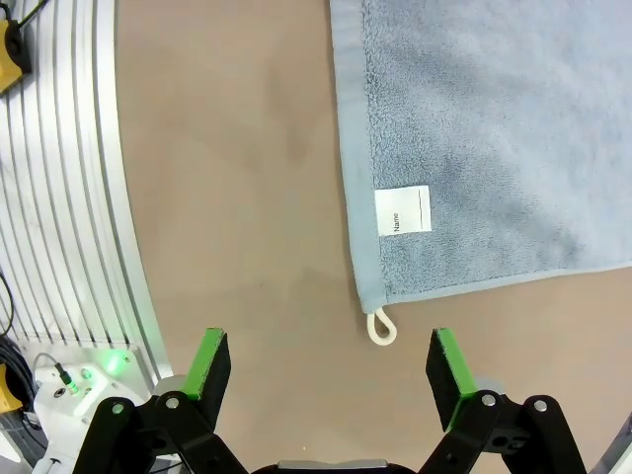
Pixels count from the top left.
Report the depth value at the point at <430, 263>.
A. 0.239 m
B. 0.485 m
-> A
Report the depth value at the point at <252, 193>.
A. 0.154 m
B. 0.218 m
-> B
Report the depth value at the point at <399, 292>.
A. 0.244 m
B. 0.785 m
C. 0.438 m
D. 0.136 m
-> A
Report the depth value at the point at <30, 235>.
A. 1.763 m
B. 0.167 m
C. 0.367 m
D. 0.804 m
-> C
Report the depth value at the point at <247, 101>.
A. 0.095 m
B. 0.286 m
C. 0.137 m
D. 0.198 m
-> D
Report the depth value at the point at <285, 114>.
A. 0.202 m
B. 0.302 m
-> A
